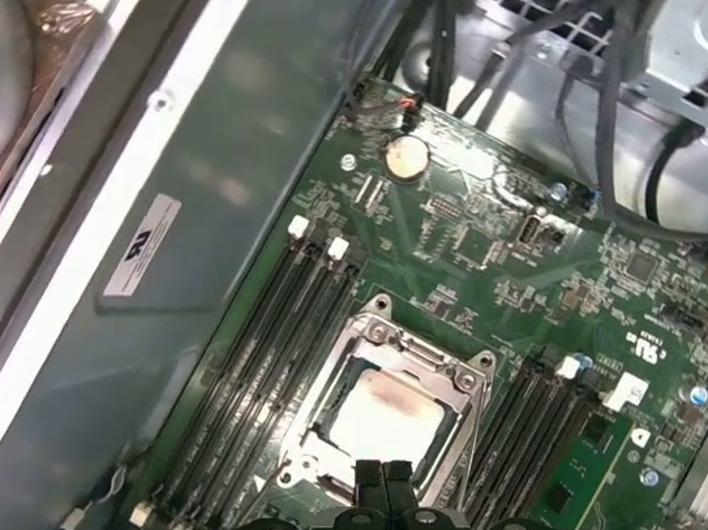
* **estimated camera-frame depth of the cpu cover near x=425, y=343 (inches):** 9.4
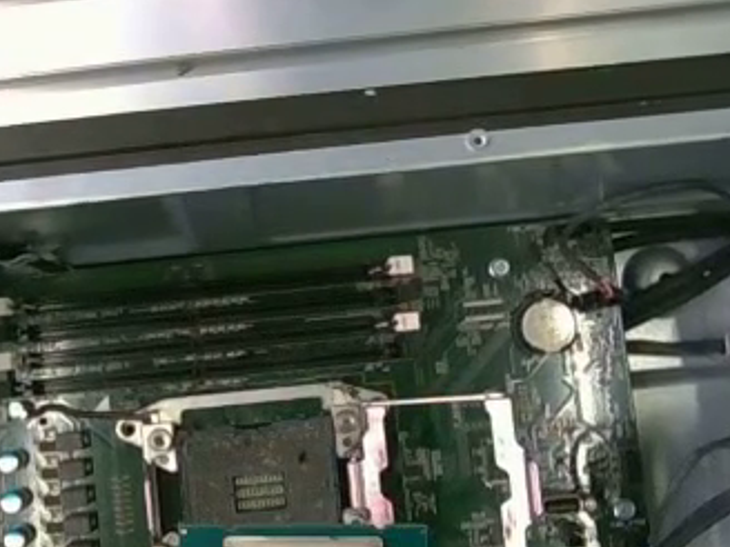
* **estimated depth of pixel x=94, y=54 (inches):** 14.3
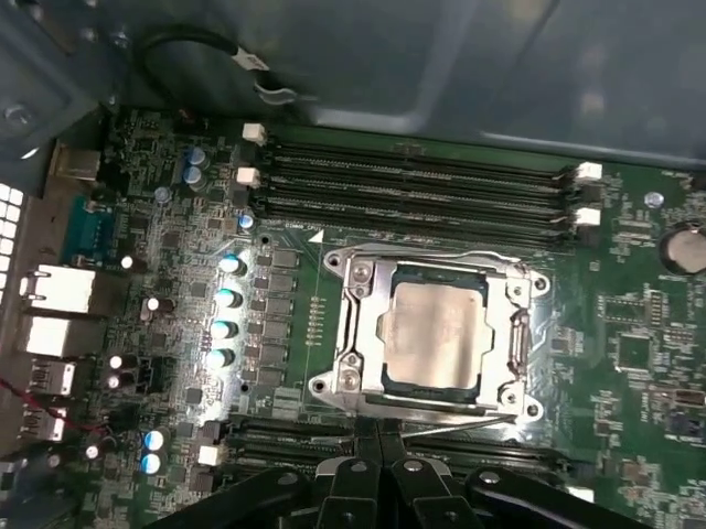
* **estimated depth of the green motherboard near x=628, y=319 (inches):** 7.8
